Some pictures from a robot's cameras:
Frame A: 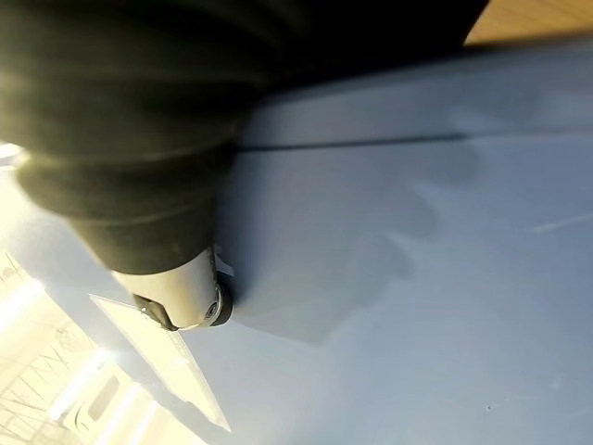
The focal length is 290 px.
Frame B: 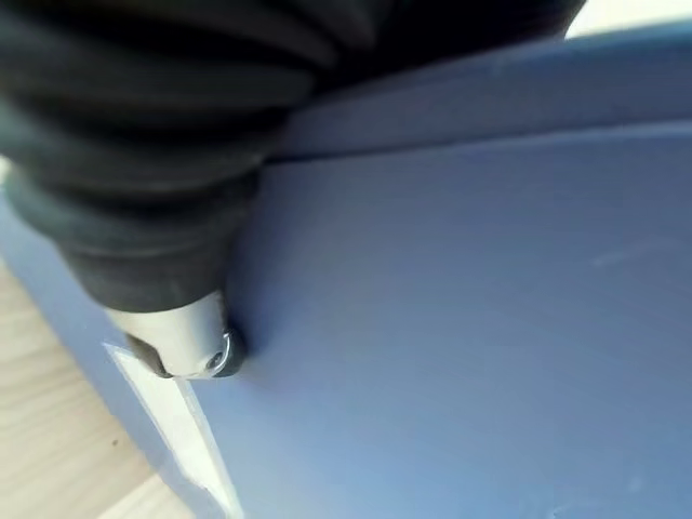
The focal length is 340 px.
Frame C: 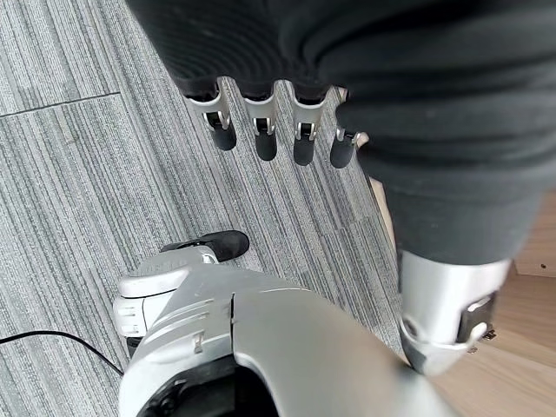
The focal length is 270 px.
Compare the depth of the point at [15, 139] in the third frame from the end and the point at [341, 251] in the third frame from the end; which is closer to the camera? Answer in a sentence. The point at [15, 139] in the third frame from the end sits closer.
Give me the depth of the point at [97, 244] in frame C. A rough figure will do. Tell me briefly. Looks like 53 cm.
